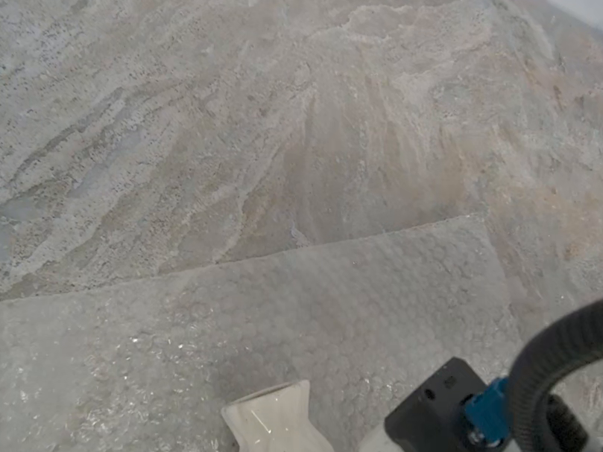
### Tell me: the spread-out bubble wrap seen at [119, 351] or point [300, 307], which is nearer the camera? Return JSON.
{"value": "spread-out bubble wrap seen at [119, 351]"}

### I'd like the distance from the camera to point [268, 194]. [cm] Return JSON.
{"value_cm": 36.4}

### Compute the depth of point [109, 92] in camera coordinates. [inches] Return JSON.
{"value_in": 13.1}

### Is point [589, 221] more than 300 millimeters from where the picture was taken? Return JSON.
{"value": true}

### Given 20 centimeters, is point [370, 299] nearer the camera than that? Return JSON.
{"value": false}

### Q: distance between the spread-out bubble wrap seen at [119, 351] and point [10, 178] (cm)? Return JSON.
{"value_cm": 11.6}

